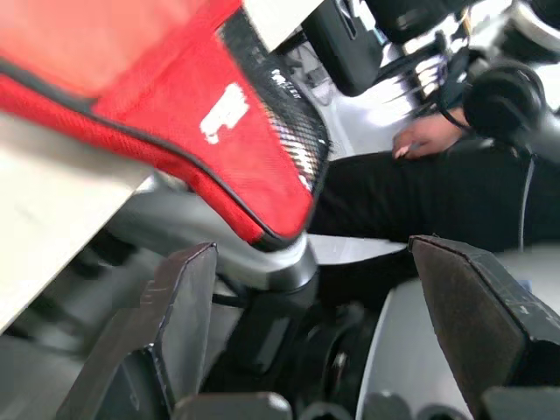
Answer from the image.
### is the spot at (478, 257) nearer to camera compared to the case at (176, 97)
Yes.

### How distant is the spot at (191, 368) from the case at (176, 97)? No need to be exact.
12 cm.

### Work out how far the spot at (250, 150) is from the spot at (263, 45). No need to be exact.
7 cm.

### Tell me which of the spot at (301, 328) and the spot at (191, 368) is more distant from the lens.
The spot at (301, 328).

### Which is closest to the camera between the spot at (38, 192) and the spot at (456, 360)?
The spot at (456, 360).

